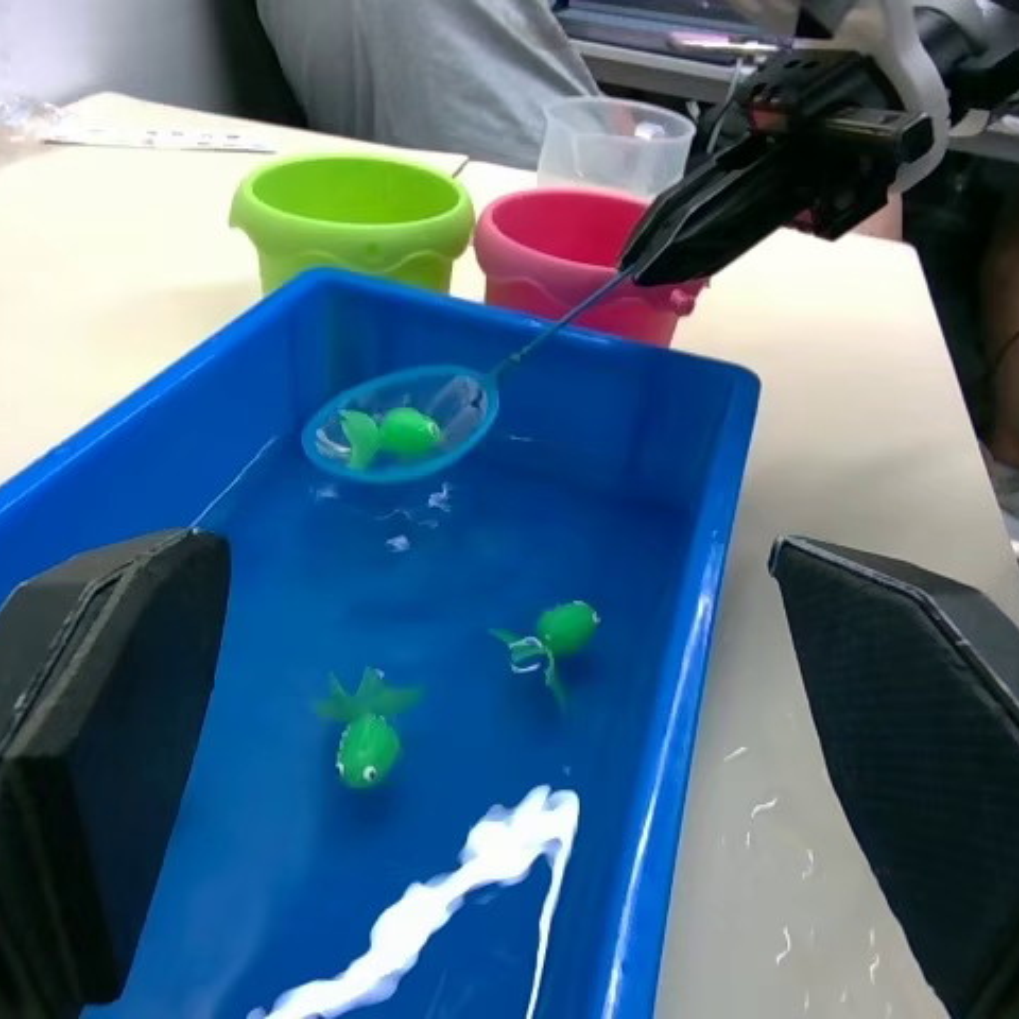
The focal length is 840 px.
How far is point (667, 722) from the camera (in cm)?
18.5
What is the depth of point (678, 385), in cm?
29.2
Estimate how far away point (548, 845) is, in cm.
21.8
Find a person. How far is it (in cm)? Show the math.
Location: (425, 64)
Edges: (289, 84), (597, 84)
Size in the image = 597 - 289 = 308 px
Real size: about 33.3 cm
Depth = focal length * real size / size in the image = 840 * 33.3 / 308 = 90.8 cm
